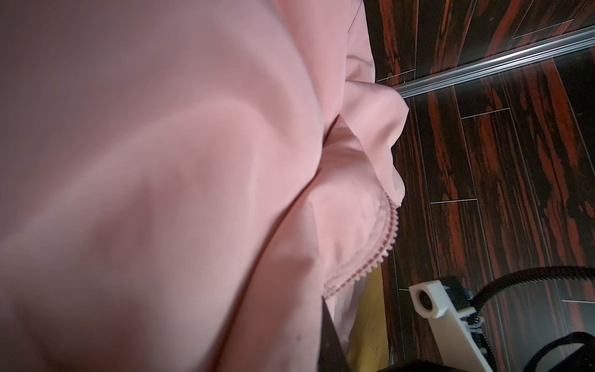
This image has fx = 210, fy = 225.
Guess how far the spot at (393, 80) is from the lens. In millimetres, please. 662 millimetres
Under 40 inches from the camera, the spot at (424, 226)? yes
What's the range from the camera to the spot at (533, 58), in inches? 22.0 inches
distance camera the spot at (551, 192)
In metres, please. 0.501 metres
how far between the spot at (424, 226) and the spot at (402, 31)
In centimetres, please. 47.9 centimetres
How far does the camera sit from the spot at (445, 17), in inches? 18.7 inches
